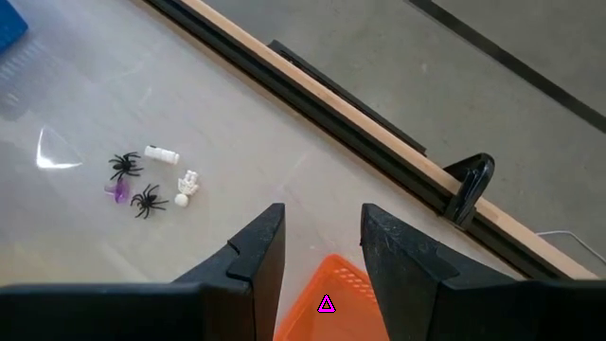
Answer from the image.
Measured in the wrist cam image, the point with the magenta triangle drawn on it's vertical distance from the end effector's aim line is sixteen centimetres down.
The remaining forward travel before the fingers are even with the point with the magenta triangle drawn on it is twelve centimetres.
